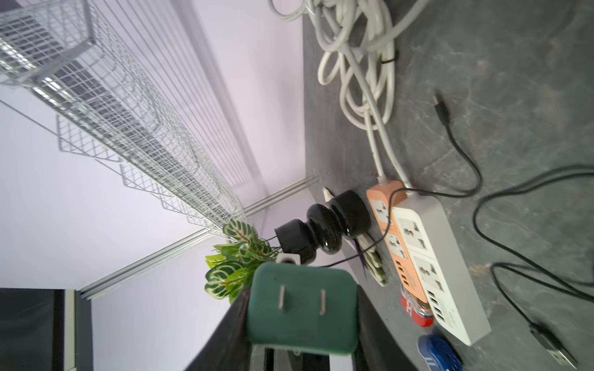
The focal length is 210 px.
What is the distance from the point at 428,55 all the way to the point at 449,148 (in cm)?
7.9

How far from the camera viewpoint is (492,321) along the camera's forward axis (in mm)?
226

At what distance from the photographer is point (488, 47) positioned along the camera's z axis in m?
0.14

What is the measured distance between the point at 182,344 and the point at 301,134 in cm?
78.6

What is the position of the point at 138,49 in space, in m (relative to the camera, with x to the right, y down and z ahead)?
(-0.252, -0.192, 0.325)

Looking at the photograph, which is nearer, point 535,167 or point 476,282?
point 535,167

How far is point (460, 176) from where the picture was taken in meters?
0.19

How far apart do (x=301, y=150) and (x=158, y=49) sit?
0.47 meters

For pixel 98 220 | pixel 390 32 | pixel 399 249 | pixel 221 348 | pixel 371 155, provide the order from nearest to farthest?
1. pixel 221 348
2. pixel 390 32
3. pixel 399 249
4. pixel 371 155
5. pixel 98 220

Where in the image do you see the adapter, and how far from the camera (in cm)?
(302, 305), 7.5 cm

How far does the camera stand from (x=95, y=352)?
2.358 feet

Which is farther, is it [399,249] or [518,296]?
[399,249]

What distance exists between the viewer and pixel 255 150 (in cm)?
63.0

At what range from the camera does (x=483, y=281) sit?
0.704ft

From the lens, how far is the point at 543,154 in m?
0.13

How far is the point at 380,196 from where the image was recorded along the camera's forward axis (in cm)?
28.2

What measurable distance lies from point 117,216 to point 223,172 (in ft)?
0.98

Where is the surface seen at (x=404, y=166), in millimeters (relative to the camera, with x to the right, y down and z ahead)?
(132, -16, 259)
